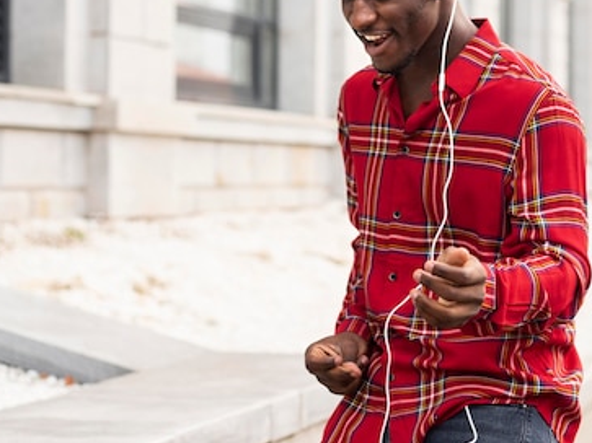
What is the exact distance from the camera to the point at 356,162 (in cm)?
273

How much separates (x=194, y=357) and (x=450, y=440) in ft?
11.4

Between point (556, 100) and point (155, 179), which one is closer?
point (556, 100)

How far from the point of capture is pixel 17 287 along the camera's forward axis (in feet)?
25.6

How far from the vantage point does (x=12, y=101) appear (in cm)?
928

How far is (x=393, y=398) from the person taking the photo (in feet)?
8.40

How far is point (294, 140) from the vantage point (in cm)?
1319

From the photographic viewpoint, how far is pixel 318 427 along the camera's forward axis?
17.4ft

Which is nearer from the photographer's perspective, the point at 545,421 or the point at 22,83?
the point at 545,421

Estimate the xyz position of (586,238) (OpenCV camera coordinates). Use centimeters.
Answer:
(48, 3, 247)

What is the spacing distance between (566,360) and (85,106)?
25.5 feet

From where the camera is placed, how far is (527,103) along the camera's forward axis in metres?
2.47

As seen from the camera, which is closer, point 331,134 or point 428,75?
point 428,75

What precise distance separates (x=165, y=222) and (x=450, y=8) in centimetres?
828

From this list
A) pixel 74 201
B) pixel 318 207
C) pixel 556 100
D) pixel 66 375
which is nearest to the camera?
pixel 556 100

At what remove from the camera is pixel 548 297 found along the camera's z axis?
2.36 m

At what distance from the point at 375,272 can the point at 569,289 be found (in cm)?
39

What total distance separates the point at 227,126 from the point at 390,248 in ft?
31.0

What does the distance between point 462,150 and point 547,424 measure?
485mm

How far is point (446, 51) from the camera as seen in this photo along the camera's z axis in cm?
254

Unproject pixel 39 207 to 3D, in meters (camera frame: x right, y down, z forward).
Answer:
(-1.67, -0.09, 9.65)

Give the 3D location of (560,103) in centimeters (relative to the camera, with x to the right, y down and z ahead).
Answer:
(44, -20, 247)

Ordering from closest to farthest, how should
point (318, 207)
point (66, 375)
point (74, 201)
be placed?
1. point (66, 375)
2. point (74, 201)
3. point (318, 207)
